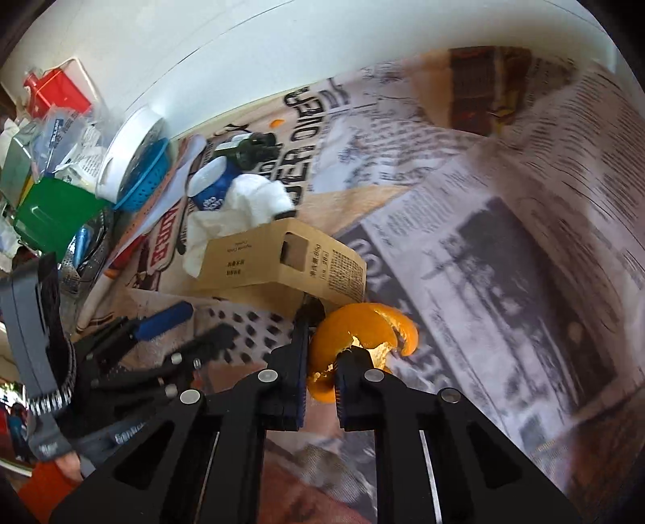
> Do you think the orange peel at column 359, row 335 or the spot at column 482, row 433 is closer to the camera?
the spot at column 482, row 433
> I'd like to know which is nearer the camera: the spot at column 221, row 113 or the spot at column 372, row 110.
the spot at column 372, row 110
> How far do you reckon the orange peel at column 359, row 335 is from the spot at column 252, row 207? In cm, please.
around 13 centimetres
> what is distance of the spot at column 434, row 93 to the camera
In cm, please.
around 21 centimetres
